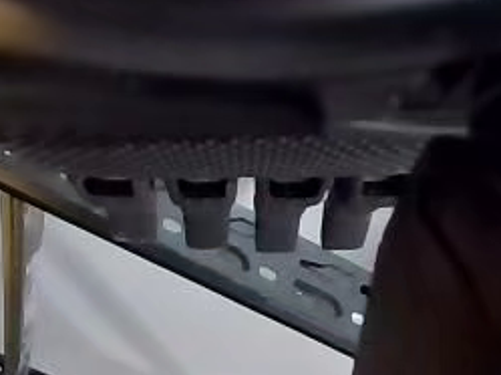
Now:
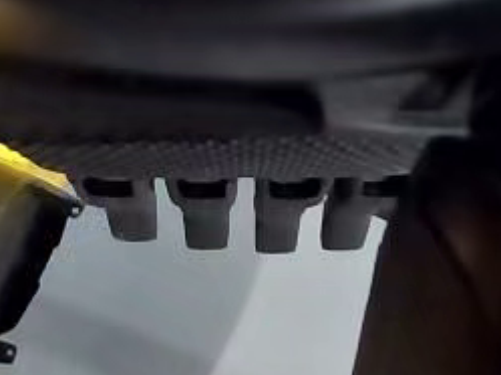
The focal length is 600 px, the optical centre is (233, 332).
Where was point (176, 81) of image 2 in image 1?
on the gripper
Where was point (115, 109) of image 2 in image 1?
on the gripper
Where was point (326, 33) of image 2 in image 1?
on the gripper
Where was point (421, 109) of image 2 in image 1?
on the gripper
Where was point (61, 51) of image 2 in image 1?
on the gripper
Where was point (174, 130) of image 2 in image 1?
on the gripper
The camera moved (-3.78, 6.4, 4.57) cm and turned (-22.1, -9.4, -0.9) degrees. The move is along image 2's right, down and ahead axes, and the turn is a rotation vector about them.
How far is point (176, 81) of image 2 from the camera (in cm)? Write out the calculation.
Match in image 1: it moves with the camera, so can't triangulate
Depth ≈ 5.1 cm
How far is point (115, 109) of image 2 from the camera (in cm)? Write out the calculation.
Match in image 1: it moves with the camera, so can't triangulate
Depth ≈ 5.7 cm
